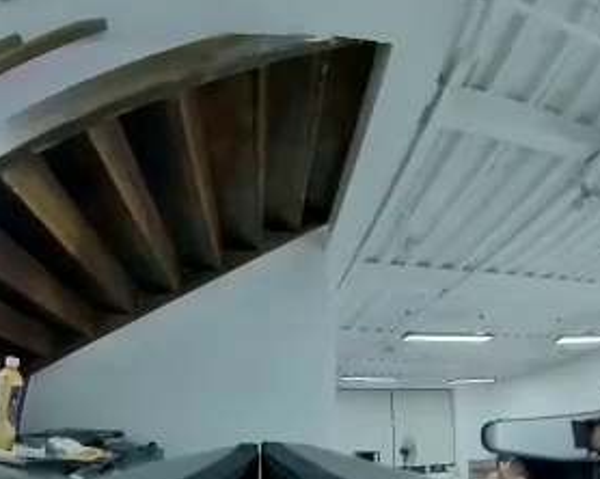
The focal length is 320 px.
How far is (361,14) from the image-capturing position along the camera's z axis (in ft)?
3.245

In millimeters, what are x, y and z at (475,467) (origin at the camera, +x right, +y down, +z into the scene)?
(3226, 3878, 4630)

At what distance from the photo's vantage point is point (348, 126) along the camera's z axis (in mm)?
1624

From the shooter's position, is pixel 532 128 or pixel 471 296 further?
pixel 471 296

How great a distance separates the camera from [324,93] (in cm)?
144.2

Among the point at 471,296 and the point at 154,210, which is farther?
the point at 471,296

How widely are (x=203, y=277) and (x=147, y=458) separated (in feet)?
3.531

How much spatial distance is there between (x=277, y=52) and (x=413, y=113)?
2.088 ft

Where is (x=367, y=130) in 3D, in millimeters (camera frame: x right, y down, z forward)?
(298, -477, 1417)

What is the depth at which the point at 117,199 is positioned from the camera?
107.6 cm

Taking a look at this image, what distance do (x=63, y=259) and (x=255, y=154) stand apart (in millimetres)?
929

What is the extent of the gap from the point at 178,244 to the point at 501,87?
1.826 m

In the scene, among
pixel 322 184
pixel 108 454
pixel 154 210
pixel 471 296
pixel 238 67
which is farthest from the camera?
pixel 471 296

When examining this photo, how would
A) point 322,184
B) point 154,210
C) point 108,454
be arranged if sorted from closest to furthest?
point 108,454 < point 154,210 < point 322,184

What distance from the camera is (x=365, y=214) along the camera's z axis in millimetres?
1943

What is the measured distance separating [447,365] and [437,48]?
5.397 metres

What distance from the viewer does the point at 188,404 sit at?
1.538 metres

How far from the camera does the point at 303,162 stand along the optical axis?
1612 mm

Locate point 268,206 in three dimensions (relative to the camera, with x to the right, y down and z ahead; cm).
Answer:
(-18.0, -19.7, 190.1)

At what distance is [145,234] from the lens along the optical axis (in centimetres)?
128.3

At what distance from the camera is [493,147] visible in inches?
71.51

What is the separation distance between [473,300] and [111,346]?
144.97 inches

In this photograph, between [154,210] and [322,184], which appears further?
[322,184]
